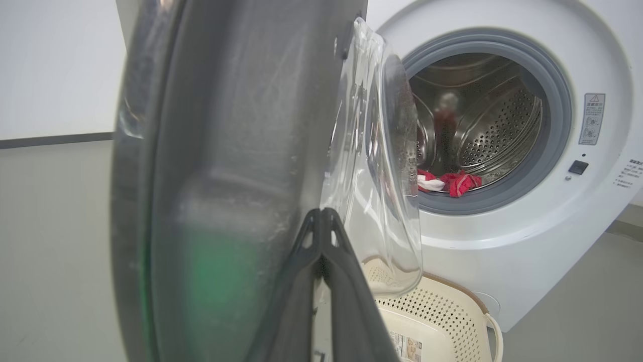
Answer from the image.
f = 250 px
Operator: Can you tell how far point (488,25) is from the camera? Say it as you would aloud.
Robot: Three hundred fifty-nine millimetres
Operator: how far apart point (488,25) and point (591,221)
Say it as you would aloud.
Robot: Three hundred ninety-one millimetres
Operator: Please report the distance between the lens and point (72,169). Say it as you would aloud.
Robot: One thousand seventy-four millimetres
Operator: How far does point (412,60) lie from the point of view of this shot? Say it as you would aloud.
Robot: Four hundred seventeen millimetres
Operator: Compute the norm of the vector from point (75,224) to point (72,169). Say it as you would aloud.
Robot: Four hundred eighty-three millimetres
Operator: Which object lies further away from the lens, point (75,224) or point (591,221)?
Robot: Point (75,224)
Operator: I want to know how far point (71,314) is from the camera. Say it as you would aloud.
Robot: Five hundred forty-three millimetres
